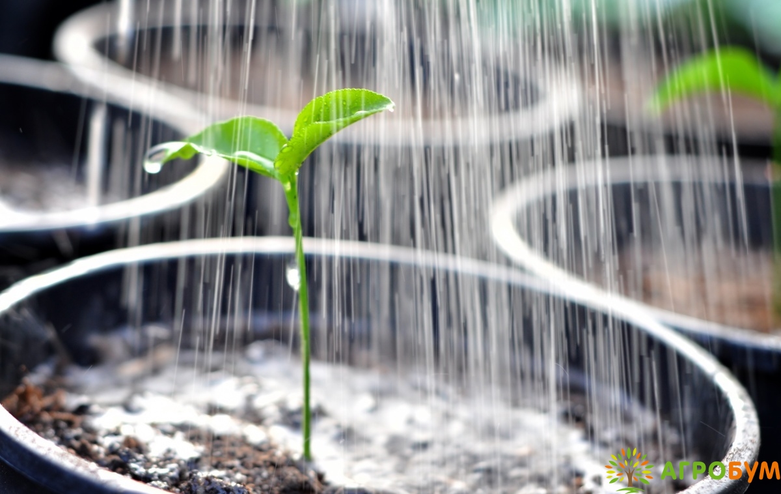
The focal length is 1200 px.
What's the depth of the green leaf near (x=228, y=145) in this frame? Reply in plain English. Somewhere near 21.8cm.
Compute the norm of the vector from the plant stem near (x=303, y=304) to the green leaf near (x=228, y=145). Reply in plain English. They're about 3.2cm apart.
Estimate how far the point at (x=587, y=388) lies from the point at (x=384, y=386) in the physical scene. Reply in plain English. I'd say 4.6cm.
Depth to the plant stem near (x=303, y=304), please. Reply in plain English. Somewhere near 21.4cm.
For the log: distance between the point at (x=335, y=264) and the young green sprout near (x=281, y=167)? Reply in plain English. About 6.7cm.
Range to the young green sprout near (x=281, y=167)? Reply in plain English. It's 20.9cm away.
